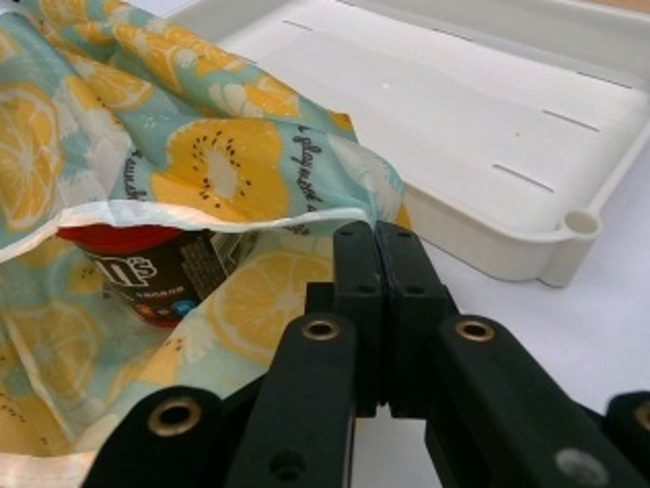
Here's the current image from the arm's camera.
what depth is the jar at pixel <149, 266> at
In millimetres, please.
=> 161 millimetres
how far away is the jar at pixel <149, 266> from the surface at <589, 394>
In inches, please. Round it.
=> 7 inches
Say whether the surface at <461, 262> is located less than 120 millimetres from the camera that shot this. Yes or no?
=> no
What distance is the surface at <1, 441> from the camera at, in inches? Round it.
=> 6 inches
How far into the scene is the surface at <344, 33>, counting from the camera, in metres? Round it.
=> 0.36 metres
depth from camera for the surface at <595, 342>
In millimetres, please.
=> 183 millimetres
